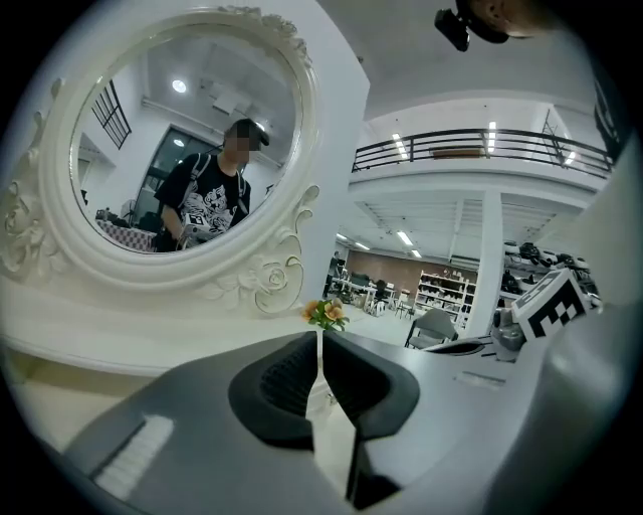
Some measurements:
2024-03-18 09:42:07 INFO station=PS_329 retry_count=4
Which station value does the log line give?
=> The station value is PS_329.
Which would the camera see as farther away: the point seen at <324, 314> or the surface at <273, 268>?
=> point seen at <324, 314>
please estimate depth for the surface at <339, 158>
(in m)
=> 0.4
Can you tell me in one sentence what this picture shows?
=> It's a wide-angle view past a gripper's dark jaws into a bright white room, with an ornate oval mirror on the left reflecting a person in a black T-shirt and cap.
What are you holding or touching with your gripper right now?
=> I seem to have a slim, pale, flat-handled object between my jaws.
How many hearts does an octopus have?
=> Three hearts
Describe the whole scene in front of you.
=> A large white mirror with carved flower decorations stands on the left, and it reflects a person in a cap and a dark T-shirt. Beyond my gripper is a spacious white room with shelves, chairs, desks and an upper level with a dark railing. A small bunch of orange and yellow flowers shows just past the gripper's tips.
